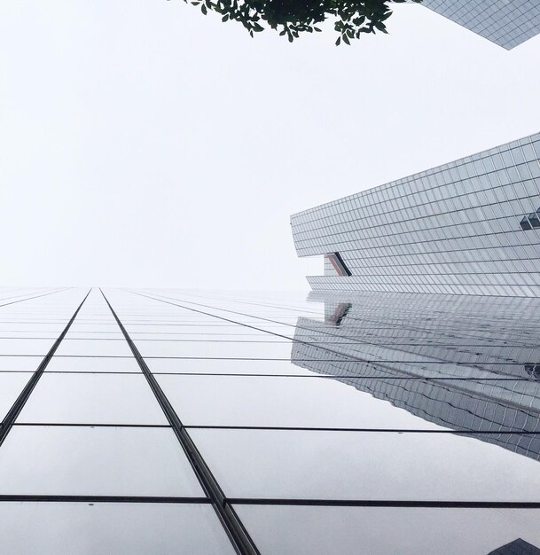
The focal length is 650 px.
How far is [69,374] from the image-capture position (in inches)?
310

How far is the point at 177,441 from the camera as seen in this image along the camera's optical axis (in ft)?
16.2

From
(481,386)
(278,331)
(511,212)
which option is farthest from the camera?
(511,212)

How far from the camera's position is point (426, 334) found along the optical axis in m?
15.5

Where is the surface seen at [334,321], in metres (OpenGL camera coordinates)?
(1.93, -1.31, -19.27)

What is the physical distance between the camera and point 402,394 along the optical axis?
24.1 feet

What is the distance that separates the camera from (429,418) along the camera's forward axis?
6172 mm

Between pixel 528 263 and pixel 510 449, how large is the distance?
7801 centimetres

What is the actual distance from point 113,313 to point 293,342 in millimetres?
9979

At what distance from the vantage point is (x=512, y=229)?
246 feet

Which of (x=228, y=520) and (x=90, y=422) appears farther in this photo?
(x=90, y=422)

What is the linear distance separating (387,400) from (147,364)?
3.57m

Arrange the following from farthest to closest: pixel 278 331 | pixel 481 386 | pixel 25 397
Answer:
pixel 278 331 → pixel 481 386 → pixel 25 397

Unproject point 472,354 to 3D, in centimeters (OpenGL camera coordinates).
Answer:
(365, -139, -1170)

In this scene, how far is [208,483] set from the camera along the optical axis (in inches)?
159

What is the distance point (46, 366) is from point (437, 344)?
312 inches

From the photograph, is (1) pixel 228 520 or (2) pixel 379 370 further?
(2) pixel 379 370

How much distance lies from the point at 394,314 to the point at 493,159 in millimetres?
54268

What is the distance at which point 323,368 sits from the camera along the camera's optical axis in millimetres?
9141

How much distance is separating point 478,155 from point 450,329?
62.3 metres

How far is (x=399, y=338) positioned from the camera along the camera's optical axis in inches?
559

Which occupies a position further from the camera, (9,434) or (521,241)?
(521,241)

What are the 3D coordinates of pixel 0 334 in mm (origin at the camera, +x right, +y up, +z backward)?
(-5230, -1110, -12562)
